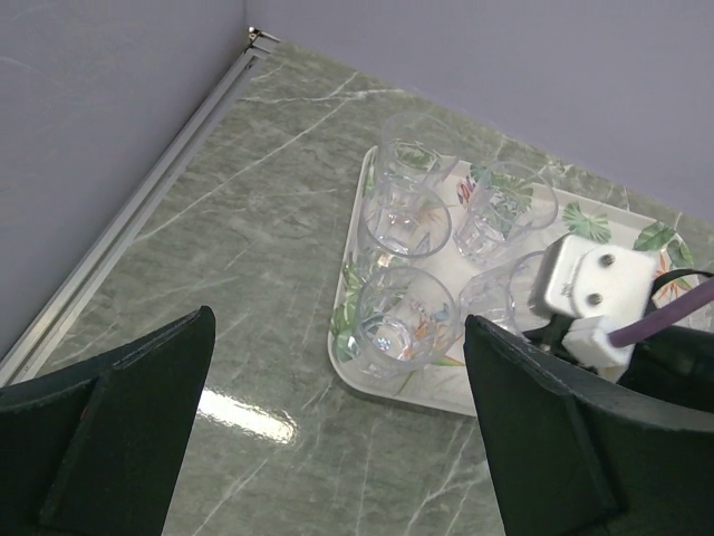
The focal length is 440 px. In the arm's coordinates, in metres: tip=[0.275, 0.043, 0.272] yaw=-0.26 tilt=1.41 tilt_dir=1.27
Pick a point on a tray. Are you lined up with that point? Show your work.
Tray: pixel (440, 385)
Where the gripper would land if lowered straight down: (275, 440)
Error right in the image: about 0.151 m
Error up in the image: about 0.057 m
Image right, in the arm's axes = (cos(yaw), sin(yaw)) = (cos(-0.26), sin(-0.26)) = (0.966, -0.257)
Image up, in the arm's axes = (-sin(yaw), cos(yaw)) = (0.257, 0.966)
Move = error right * image right + error up * image up = 0.151 * (0.966, -0.257) + 0.057 * (0.257, 0.966) = (0.161, 0.016) m
Target = tip + move = (0.275, 0.043) + (0.161, 0.016) = (0.436, 0.059) m
Length of the move = sqrt(0.161^2 + 0.016^2) = 0.162 m
Lined up (within 0.02 m)? 0.162 >= 0.02, so no
